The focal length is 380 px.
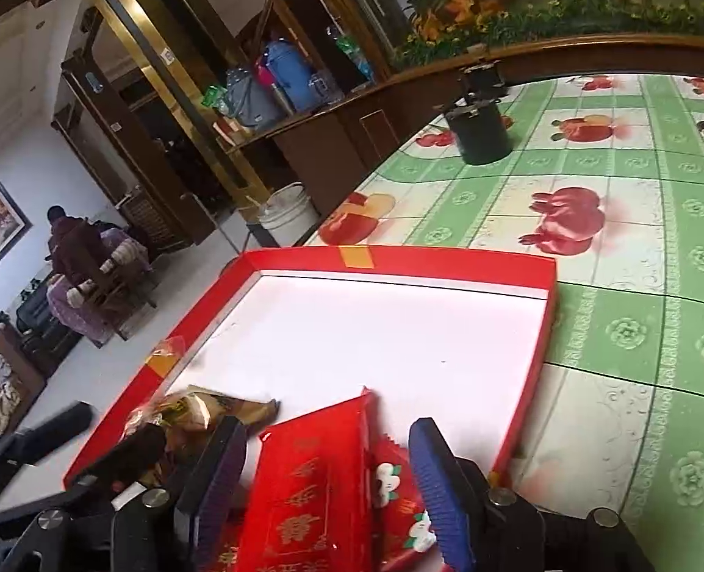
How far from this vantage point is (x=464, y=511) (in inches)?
2.64

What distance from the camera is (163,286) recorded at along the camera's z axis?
10.272 feet

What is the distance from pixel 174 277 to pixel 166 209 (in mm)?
800

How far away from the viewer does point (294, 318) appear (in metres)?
0.269

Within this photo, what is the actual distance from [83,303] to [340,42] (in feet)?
8.479

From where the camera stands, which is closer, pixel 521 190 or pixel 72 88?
pixel 521 190

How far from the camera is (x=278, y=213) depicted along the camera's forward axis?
194.8cm

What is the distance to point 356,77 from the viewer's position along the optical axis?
4.690ft

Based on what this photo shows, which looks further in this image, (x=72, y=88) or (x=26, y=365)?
(x=26, y=365)

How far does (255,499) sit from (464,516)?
99 millimetres

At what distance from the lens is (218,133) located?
1.865 meters

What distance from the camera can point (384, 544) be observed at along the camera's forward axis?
109 mm

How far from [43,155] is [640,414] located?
18.321 ft

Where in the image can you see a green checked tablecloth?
(680,335)

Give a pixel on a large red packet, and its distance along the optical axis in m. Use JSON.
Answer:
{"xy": [314, 512], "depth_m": 0.116}

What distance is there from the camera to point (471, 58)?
107.1cm

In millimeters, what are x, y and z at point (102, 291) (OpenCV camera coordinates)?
(-1992, -3, 2547)

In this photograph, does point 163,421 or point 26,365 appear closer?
point 163,421

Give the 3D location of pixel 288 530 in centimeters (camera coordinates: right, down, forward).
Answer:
(-2.1, 8.6, 11.1)
